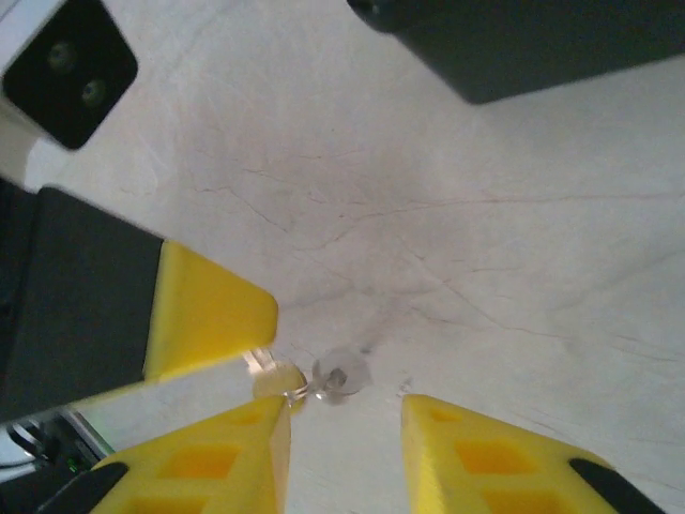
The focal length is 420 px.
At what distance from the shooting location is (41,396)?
0.095 meters

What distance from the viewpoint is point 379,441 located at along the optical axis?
0.199 metres

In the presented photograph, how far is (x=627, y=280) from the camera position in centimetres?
14.3

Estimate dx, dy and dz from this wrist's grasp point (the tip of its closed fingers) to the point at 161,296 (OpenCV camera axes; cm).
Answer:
(-4.5, -2.6, 1.0)

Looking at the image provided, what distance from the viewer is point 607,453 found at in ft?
0.477

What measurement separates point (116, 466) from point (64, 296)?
0.053 meters

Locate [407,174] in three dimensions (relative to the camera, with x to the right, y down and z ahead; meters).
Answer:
(0.032, -0.039, 0.194)

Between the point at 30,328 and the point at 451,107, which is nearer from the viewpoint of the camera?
the point at 30,328

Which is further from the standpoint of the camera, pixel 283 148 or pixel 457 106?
pixel 283 148

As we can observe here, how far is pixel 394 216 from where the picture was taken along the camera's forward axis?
0.647 ft

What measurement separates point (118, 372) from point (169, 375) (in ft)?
0.038

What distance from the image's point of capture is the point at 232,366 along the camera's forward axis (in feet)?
0.860

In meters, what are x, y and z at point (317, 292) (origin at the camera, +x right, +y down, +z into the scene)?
(-0.011, 0.018, 0.224)

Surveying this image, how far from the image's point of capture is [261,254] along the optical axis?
0.249 m

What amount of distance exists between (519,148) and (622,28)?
0.171ft

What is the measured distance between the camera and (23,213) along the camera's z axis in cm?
10.3

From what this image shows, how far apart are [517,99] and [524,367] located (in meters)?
0.105

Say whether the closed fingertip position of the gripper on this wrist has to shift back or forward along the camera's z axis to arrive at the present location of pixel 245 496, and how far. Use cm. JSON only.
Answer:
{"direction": "back", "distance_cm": 3.4}

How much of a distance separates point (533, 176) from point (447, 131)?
42 mm

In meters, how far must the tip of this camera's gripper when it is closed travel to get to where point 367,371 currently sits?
0.114

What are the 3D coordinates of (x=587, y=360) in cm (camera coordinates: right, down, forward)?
(8.9, 3.7, 15.0)

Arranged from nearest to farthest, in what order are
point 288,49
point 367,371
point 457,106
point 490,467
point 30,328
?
point 490,467 < point 30,328 < point 457,106 < point 367,371 < point 288,49

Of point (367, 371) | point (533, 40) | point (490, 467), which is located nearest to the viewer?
point (490, 467)

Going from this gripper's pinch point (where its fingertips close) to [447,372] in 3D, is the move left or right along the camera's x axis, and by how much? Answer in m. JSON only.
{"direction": "right", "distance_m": 0.046}

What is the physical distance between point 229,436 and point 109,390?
43mm

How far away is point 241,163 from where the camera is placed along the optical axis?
261mm
